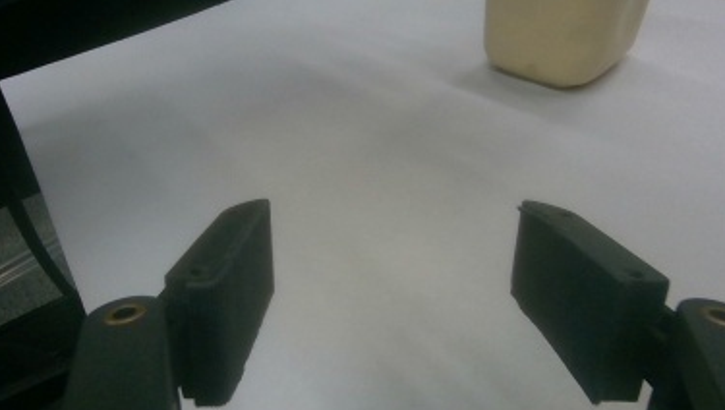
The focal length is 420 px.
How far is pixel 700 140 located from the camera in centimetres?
23.2

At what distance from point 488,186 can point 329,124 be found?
118 millimetres

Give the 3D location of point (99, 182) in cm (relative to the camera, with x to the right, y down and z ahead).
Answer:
(-17.2, -1.5, 27.0)

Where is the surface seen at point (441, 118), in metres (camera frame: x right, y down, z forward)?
(0.052, -0.057, 0.276)

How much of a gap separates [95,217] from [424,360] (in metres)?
0.21

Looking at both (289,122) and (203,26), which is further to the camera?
(203,26)

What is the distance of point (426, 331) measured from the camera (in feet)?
0.56

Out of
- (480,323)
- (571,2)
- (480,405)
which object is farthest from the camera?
(571,2)

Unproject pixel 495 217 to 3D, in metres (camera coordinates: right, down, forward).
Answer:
(0.066, 0.006, 0.209)

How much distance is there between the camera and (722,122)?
9.47 inches

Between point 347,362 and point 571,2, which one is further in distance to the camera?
point 571,2

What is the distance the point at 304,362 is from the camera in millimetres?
166

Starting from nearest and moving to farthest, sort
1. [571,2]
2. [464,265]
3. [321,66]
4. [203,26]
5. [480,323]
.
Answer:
[480,323]
[464,265]
[571,2]
[321,66]
[203,26]

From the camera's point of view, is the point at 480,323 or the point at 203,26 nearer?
the point at 480,323

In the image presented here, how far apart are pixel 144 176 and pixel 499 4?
0.846 ft

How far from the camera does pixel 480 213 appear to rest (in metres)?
0.21

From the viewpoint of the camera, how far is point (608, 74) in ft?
0.96

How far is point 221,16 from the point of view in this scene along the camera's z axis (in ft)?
1.55

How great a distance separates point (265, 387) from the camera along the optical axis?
0.527 ft

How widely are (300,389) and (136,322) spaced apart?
109mm

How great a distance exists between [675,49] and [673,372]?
1.084 ft

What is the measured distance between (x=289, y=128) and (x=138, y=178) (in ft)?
0.34

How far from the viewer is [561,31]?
254 millimetres
